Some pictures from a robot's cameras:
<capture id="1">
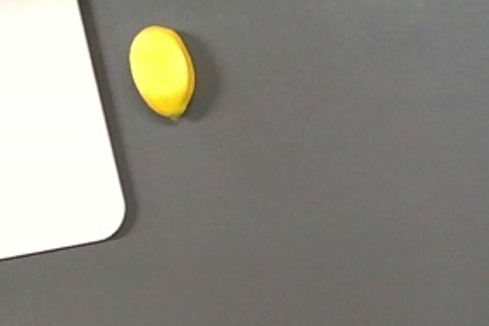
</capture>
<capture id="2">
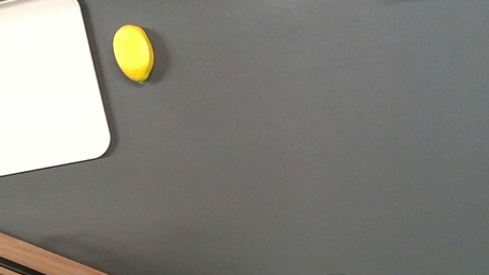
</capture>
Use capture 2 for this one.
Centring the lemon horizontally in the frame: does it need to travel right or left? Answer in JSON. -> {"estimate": "right"}
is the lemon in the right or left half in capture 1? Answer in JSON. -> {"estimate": "left"}
